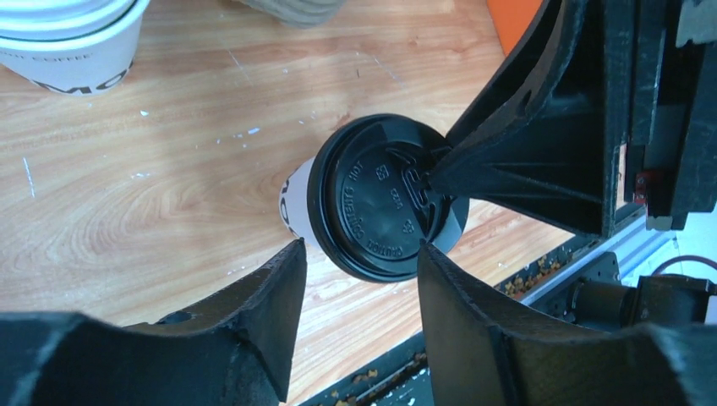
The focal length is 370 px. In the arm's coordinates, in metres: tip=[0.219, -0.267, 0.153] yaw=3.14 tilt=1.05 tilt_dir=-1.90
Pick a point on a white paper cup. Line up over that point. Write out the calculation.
White paper cup: at (68, 38)
Where the gripper would land: (332, 246)
Offset right in the picture ~ -0.106 m
Offset up in the picture ~ 0.077 m
Picture right, in the arm's axes = (cos(yaw), sin(yaw)) = (cos(3.14), sin(3.14)) = (-1.000, 0.002)
Picture up, in the arm's axes = (-sin(yaw), cos(yaw)) = (-0.002, -1.000)
Move = offset right * picture right + offset up * picture up = -0.106 * (-1.000, 0.002) + 0.077 * (-0.002, -1.000) = (0.106, -0.077) m
New position = tip + move = (0.219, -0.267) + (0.106, -0.077) = (0.325, -0.344) m
Distance to move = sqrt(0.106**2 + (-0.077)**2) = 0.131 m
Already lined up (within 0.02 m)? 0.131 >= 0.02, so no
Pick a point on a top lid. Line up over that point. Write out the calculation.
Top lid: at (38, 20)
Where the gripper would land: (332, 246)
Offset right in the picture ~ -0.110 m
Offset up in the picture ~ 0.074 m
Picture right, in the arm's axes = (cos(yaw), sin(yaw)) = (cos(3.14), sin(3.14)) = (-1.000, 0.002)
Picture up, in the arm's axes = (-sin(yaw), cos(yaw)) = (-0.002, -1.000)
Move = offset right * picture right + offset up * picture up = -0.110 * (-1.000, 0.002) + 0.074 * (-0.002, -1.000) = (0.110, -0.074) m
New position = tip + move = (0.219, -0.267) + (0.110, -0.074) = (0.329, -0.341) m
Distance to move = sqrt(0.110**2 + (-0.074)**2) = 0.133 m
Already lined up (within 0.02 m)? 0.133 >= 0.02, so no
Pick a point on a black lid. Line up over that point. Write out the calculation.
Black lid: at (377, 211)
Where the gripper would land: (332, 246)
Offset right in the picture ~ 0.020 m
Offset up in the picture ~ 0.018 m
Picture right, in the arm's axes = (cos(yaw), sin(yaw)) = (cos(3.14), sin(3.14)) = (-1.000, 0.002)
Picture up, in the arm's axes = (-sin(yaw), cos(yaw)) = (-0.002, -1.000)
Move = offset right * picture right + offset up * picture up = 0.020 * (-1.000, 0.002) + 0.018 * (-0.002, -1.000) = (-0.020, -0.018) m
New position = tip + move = (0.219, -0.267) + (-0.020, -0.018) = (0.199, -0.285) m
Distance to move = sqrt((-0.020)**2 + (-0.018)**2) = 0.027 m
Already lined up (within 0.02 m)? 0.027 >= 0.02, so no
